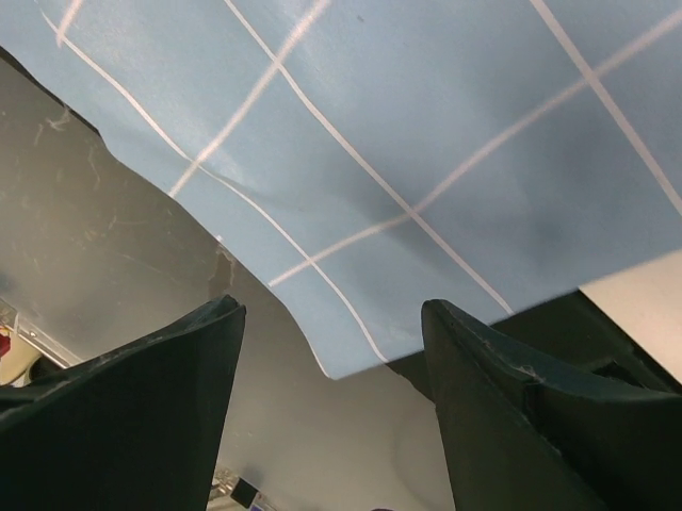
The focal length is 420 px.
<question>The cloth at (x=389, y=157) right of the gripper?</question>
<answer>Yes.</answer>
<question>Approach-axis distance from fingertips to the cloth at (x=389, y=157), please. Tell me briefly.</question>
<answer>About 77 mm along the axis.</answer>
